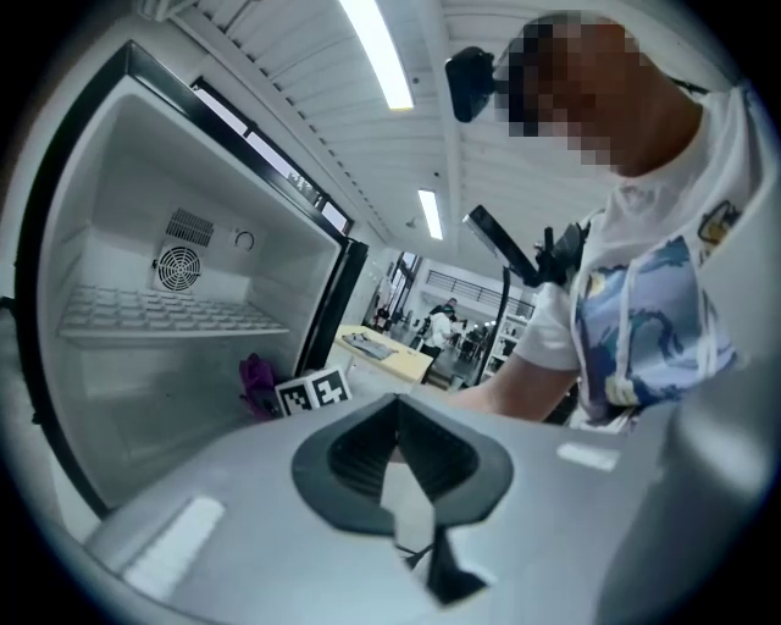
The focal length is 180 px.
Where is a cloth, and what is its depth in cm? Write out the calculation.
Location: (359, 342)
Endpoints: (345, 335), (388, 356)
Size in pixels = √((388 - 345)² + (356 - 335)²) = 48 px
True size ≈ 36.0 cm
Distance from the camera = focal length × true size / size in pixels = 180 × 36.0 / 48 = 135.0 cm
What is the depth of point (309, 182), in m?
2.342
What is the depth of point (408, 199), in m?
2.582
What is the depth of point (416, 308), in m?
4.510
